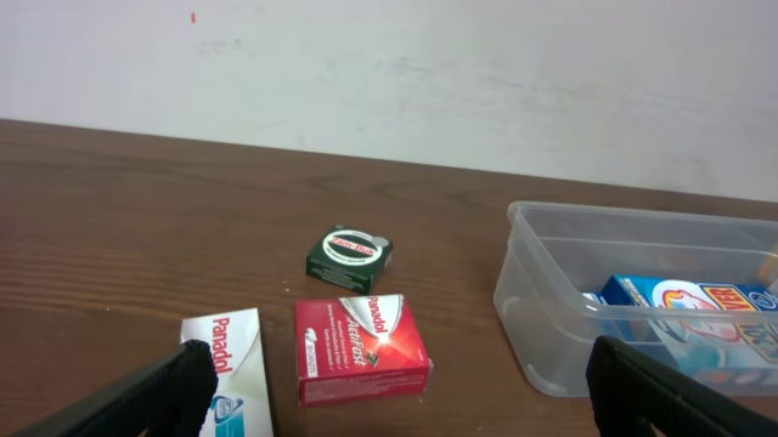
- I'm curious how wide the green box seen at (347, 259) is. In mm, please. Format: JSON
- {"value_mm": 68}
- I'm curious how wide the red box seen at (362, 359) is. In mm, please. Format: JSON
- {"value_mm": 85}
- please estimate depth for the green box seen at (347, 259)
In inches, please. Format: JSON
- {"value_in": 14.1}
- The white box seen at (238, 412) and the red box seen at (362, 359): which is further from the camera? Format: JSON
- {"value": "red box"}
